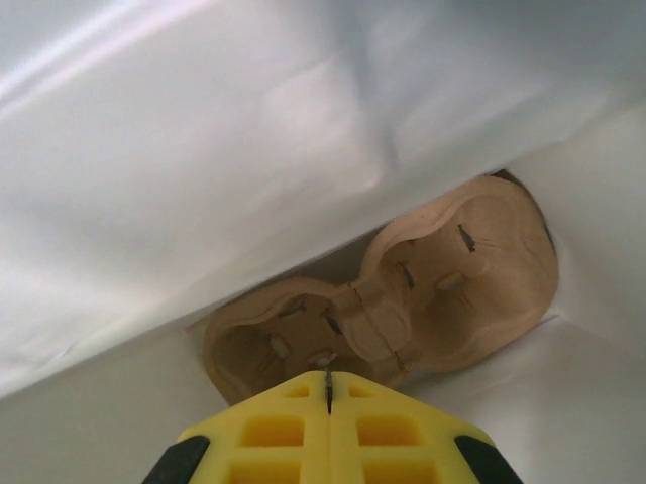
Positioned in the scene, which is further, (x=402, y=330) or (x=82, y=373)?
(x=82, y=373)

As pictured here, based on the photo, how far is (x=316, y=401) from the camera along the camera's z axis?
74 millimetres

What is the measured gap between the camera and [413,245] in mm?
251

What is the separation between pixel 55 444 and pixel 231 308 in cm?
21.5

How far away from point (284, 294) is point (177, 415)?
0.15m

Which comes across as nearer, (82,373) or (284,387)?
(284,387)

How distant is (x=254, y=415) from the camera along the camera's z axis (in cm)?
7.0

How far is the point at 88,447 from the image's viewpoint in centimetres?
30.6

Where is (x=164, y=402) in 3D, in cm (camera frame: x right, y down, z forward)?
(-12.3, 12.0, 30.0)

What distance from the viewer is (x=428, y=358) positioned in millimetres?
235

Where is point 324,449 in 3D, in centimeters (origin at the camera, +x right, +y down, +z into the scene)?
(0.0, 3.1, 6.0)

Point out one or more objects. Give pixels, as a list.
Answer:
- brown pulp cup carrier (404, 292)

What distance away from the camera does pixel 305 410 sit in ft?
0.23

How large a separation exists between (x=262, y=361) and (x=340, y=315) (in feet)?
0.23

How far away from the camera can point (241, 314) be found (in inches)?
9.03

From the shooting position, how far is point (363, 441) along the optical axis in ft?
0.23

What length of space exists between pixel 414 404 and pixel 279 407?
25mm

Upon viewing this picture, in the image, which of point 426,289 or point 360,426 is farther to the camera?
point 426,289
